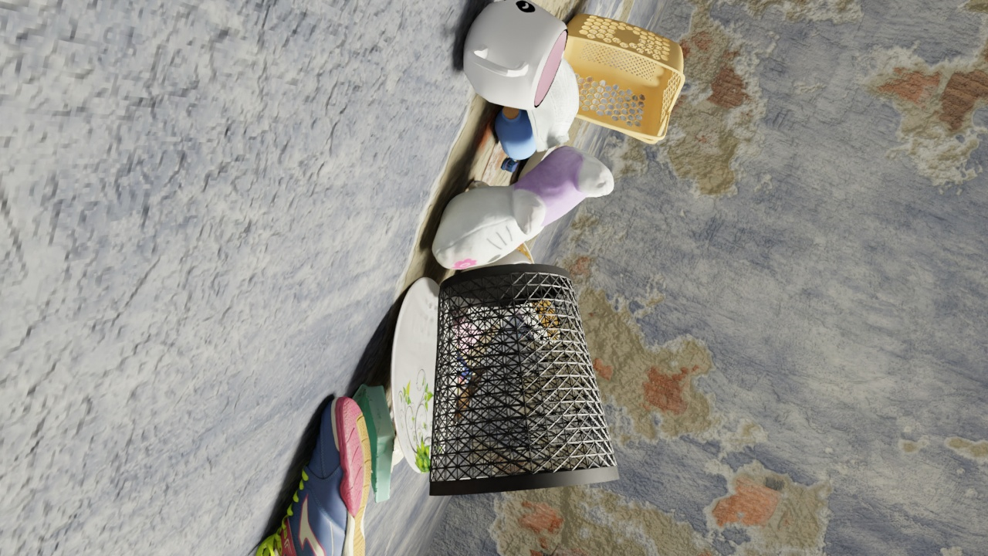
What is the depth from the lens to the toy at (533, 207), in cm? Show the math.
Edge pixels: (434, 257), (597, 158)
Physical size parallel to the image plane ≈ 21.3 cm
Size in pixels = √((597 − 434)² + (257 − 158)²) = 191 px
Focal length ≈ 710 px
Depth = focal length × physical size ÷ size in pixels = 710 × 21.3 ÷ 191 = 79.2 cm
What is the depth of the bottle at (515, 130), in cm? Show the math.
Edge pixels: (515, 109), (515, 160)
Physical size parallel to the image plane ≈ 6.1 cm
Size in pixels = 160 − 109 = 51 px
Depth = focal length × physical size ÷ size in pixels = 710 × 6.1 ÷ 51 = 84.9 cm
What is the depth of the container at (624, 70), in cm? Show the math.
Edge pixels: (565, 52), (679, 93)
Physical size parallel to the image plane ≈ 17.1 cm
Size in pixels = √((679 − 565)² + (93 − 52)²) = 121 px
Depth = focal length × physical size ÷ size in pixels = 710 × 17.1 ÷ 121 = 100.3 cm
